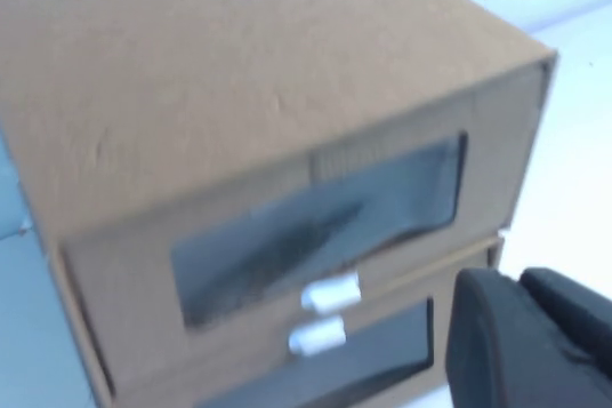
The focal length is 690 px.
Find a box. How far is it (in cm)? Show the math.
Location: (250, 109)
Edge pixels: (23, 186), (486, 12)
Size in the image = √((486 - 23)² + (186 - 12)²) = 495 px
True size ≈ 27.6 cm
Depth = focal length × true size / size in the image = 690 × 27.6 / 495 = 38.5 cm
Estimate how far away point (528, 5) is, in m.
0.852
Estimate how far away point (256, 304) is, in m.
0.377
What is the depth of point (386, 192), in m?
0.375
